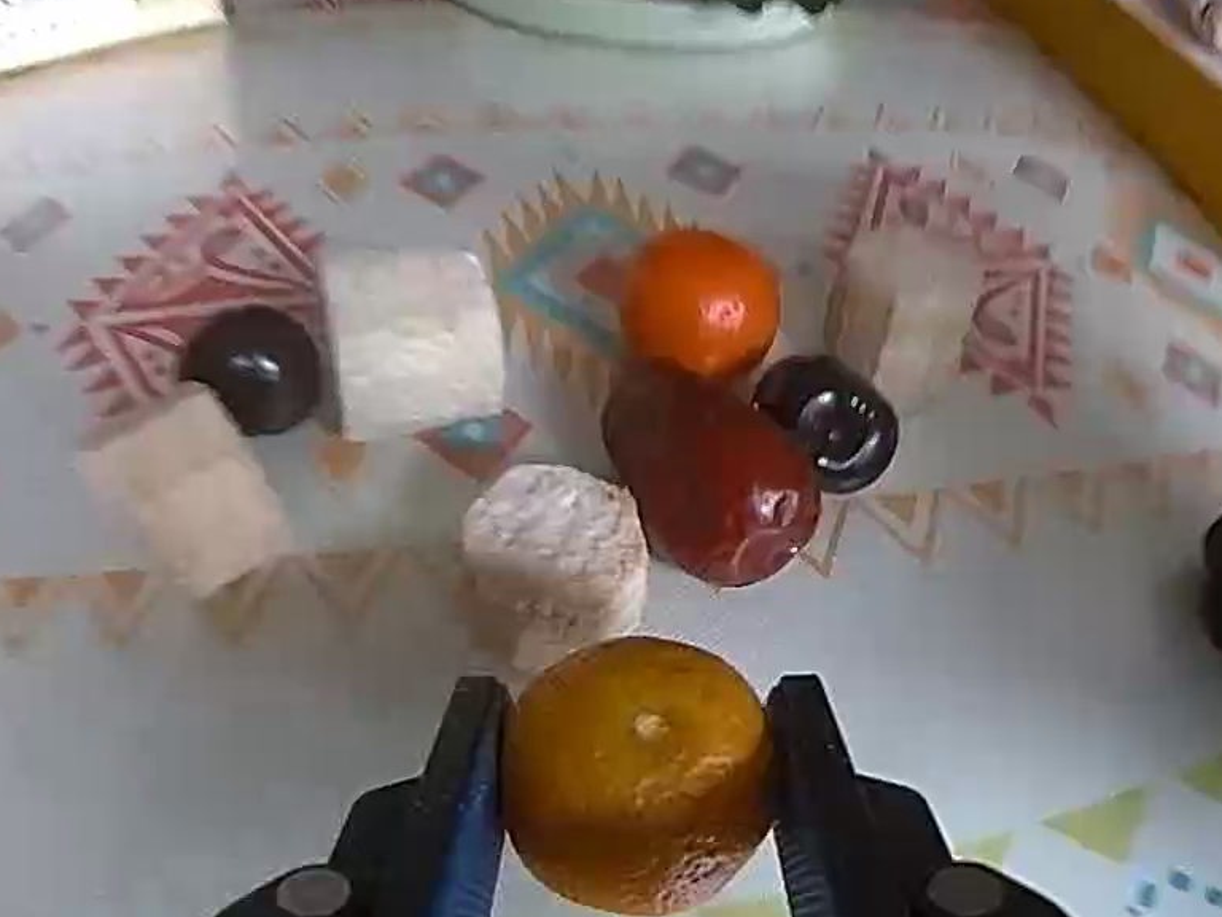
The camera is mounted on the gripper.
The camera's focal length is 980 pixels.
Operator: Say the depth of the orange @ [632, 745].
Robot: 4.1 inches.
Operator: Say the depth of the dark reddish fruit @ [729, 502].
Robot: 6.0 inches.
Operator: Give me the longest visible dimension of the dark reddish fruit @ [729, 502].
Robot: 1.6 inches.
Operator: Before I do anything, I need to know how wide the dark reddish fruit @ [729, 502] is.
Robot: 1.1 inches.
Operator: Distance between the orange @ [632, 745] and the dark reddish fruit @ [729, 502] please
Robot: 2.2 inches.
